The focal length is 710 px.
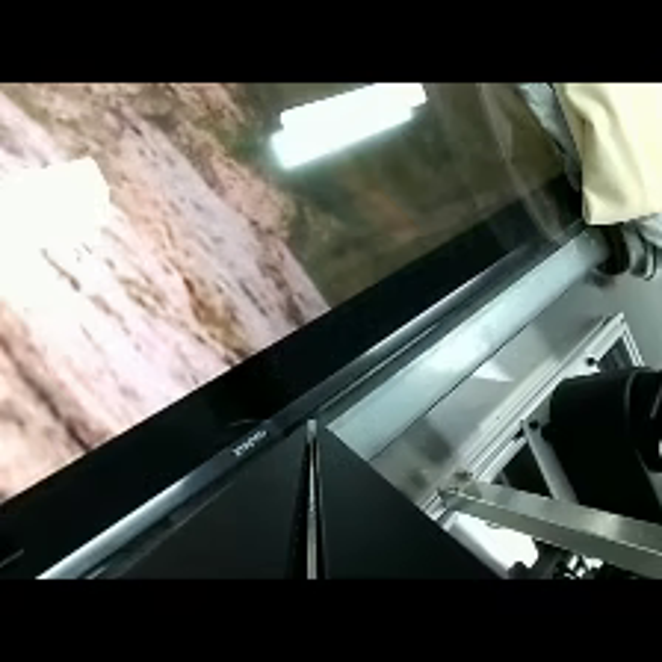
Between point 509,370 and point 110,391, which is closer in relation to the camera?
point 110,391

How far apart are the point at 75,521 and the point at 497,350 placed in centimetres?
39.3

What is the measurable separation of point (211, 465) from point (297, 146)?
0.782 feet

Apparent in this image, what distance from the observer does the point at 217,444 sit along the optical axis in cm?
44.8

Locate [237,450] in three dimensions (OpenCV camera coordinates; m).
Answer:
(-0.045, 0.069, 0.456)

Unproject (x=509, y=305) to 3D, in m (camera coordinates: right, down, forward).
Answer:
(0.184, -0.034, 0.651)

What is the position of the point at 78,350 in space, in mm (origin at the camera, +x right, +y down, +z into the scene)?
(-127, 4, 393)

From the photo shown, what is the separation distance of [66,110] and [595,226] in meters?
0.592

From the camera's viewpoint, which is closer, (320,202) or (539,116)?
(320,202)

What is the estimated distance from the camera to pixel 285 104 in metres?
0.518

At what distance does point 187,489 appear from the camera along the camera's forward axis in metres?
0.428

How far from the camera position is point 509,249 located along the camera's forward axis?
26.74 inches

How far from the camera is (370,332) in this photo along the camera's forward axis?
550 mm

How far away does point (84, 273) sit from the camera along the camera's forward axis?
397mm

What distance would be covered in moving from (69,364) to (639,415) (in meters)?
0.435

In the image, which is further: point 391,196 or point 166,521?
point 391,196

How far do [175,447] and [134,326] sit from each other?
0.252 feet

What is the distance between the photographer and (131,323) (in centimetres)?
41.4

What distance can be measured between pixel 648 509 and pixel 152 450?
410 mm

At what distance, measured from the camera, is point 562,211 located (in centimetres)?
75.3

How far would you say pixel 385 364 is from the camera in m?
0.551
